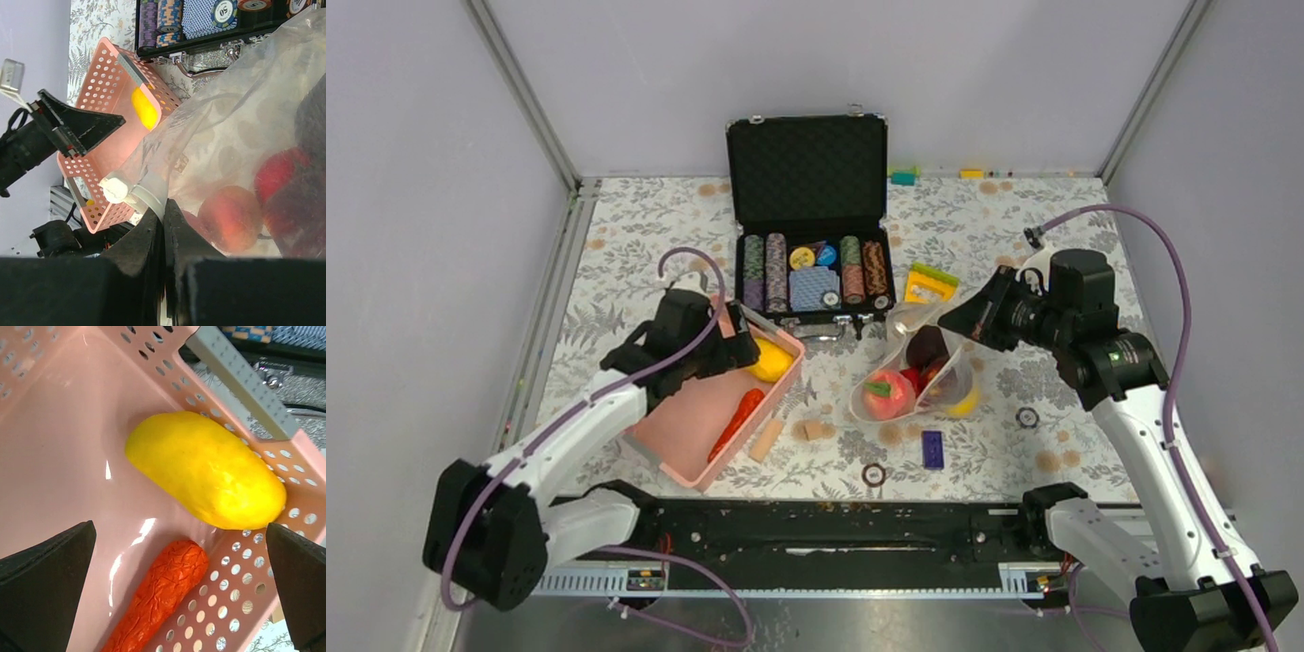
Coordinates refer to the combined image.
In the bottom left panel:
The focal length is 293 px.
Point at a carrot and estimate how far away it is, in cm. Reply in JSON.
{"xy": [159, 591], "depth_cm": 21.7}
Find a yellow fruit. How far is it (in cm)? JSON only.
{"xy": [207, 468], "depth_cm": 18.6}
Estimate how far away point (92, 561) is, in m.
0.22
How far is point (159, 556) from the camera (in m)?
0.23
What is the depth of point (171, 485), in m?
0.20
